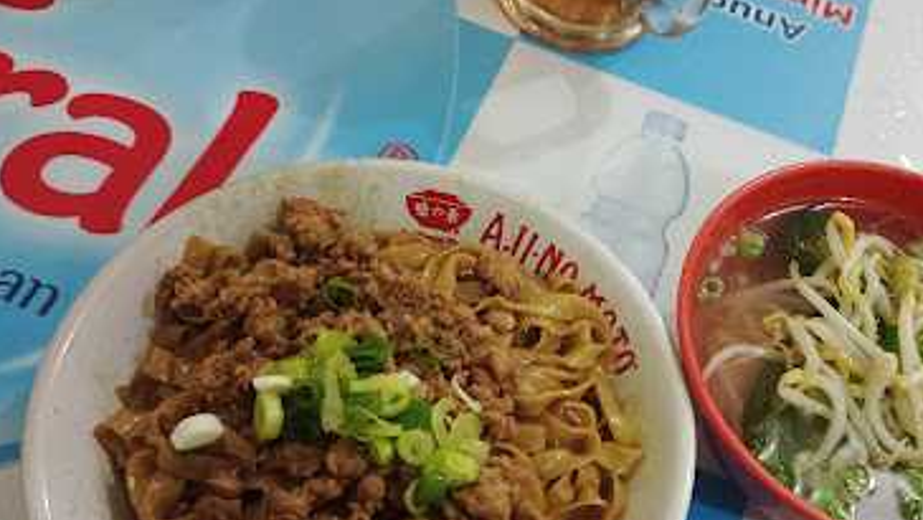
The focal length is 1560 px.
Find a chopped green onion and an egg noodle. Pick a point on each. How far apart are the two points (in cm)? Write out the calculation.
Chopped green onion: at (333, 391), depth ≈ 38.9 cm
Egg noodle: at (356, 493), depth ≈ 39.3 cm
Gap across the image ≈ 2.6 cm
Depth gap = 39.3 - 38.9 = 0.4 cm
Total distance = √(gap across the image² + depth gap²) = √(2.6² + 0.4²) = 2.6 cm
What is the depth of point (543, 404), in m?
0.435
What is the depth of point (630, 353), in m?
0.446
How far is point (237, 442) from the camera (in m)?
0.398
